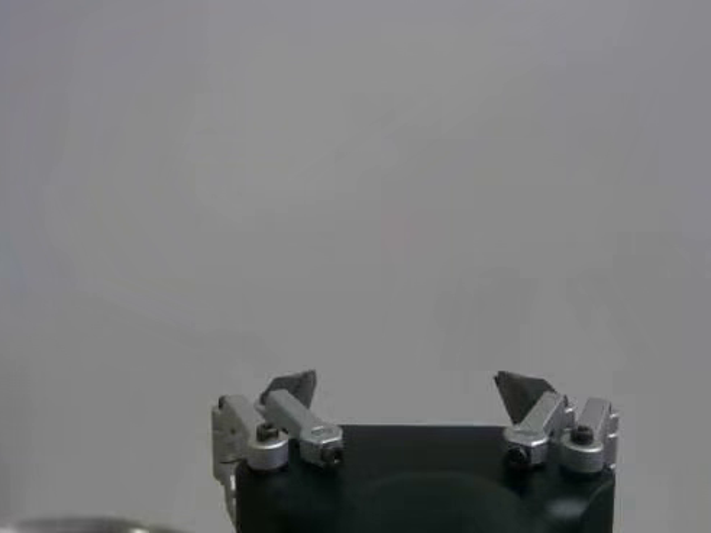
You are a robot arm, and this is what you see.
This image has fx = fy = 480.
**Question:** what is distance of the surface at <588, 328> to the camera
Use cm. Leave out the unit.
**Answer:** 42.7

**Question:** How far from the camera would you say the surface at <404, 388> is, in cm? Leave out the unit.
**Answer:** 43.1

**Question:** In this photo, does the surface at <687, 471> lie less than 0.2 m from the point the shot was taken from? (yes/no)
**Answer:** no

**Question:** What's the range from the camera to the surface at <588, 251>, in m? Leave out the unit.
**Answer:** 0.429

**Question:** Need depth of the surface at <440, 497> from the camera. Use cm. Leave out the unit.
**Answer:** 12.5

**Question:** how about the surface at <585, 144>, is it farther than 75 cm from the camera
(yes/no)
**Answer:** no

